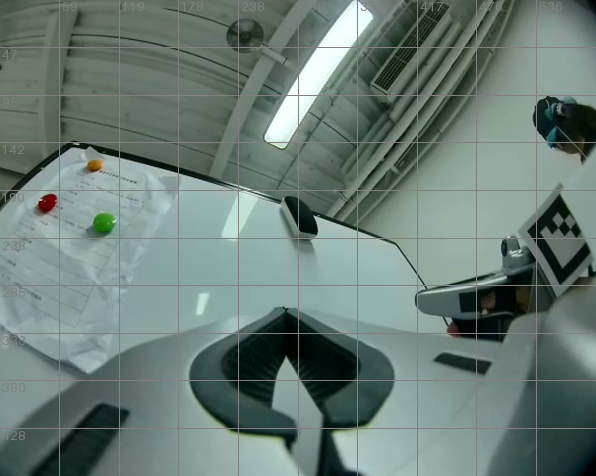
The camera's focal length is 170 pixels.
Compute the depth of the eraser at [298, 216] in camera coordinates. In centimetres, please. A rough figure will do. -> 35 cm
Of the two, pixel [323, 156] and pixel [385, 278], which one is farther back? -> pixel [323, 156]
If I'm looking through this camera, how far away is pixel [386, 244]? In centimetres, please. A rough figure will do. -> 70 cm
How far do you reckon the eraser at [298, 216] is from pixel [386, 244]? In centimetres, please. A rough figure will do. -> 53 cm
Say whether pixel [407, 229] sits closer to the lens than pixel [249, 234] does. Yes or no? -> no
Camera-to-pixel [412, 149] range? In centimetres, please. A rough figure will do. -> 151 cm
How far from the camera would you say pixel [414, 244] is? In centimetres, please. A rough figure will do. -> 145 cm
